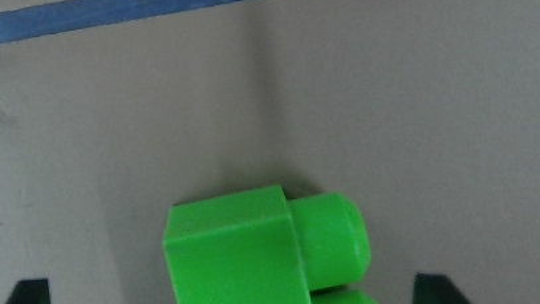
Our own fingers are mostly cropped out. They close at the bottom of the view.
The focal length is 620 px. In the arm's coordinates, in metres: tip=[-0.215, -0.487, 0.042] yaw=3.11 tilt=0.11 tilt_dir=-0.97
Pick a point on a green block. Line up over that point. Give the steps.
Green block: at (252, 256)
Where the gripper would land: (228, 273)
Offset right in the image ≈ 0.007 m
Offset up in the image ≈ 0.005 m
Image right, in the arm's axes = (cos(yaw), sin(yaw)) = (cos(3.11), sin(3.11)) = (-1.000, 0.032)
Image up, in the arm's axes = (-sin(yaw), cos(yaw)) = (-0.032, -1.000)
Move = offset right · image right + offset up · image up = 0.007 · (-1.000, 0.032) + 0.005 · (-0.032, -1.000) = (-0.007, -0.005) m
Goal = tip + move = (-0.215, -0.487) + (-0.007, -0.005) = (-0.222, -0.492) m
Length of the move = √((-0.007)² + (-0.005)²) = 0.009 m
Already lined up (within 0.02 m)? 0.009 < 0.02, so yes
